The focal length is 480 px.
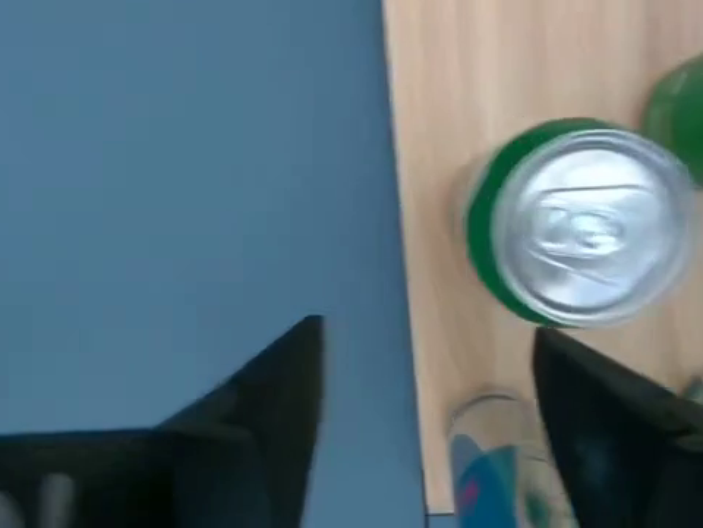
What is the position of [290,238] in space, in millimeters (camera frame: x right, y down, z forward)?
(-39, -17, 313)

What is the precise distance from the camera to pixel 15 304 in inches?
13.36

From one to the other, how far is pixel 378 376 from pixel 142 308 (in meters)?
0.166

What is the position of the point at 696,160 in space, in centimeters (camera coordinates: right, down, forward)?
(14.6, -4.4, 18.8)

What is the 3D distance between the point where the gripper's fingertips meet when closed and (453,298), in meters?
0.158

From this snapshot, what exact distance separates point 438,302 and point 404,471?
0.138 meters

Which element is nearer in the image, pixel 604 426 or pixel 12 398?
pixel 604 426

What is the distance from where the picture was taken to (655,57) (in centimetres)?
23.0

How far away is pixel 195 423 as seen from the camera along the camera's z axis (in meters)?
0.063

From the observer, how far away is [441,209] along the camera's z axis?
25.5 centimetres

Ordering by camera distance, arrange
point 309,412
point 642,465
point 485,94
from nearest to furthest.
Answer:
point 642,465 < point 309,412 < point 485,94

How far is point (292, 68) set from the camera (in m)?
0.296

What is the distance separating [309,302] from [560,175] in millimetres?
210

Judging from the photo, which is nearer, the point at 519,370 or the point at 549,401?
the point at 549,401

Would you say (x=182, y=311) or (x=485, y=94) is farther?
(x=182, y=311)

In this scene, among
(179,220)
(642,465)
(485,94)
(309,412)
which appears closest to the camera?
(642,465)

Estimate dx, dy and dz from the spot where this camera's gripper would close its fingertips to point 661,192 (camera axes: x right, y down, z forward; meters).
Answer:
(0.072, -0.040, 0.024)

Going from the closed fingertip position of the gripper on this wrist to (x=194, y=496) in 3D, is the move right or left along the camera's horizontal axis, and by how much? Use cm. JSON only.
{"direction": "left", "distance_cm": 3.4}

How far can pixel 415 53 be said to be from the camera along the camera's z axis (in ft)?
0.805

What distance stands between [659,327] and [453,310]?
0.113 metres

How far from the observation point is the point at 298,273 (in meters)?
0.316

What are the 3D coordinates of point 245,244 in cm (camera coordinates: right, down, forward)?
(-6.9, -1.3, 31.6)

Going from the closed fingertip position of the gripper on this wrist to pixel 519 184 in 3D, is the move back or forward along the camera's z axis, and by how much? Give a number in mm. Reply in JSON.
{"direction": "forward", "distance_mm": 29}

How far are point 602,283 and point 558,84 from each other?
0.143 meters

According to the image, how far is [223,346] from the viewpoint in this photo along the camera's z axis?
329mm

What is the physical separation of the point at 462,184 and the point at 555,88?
2.68 inches

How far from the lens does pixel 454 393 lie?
26.7cm
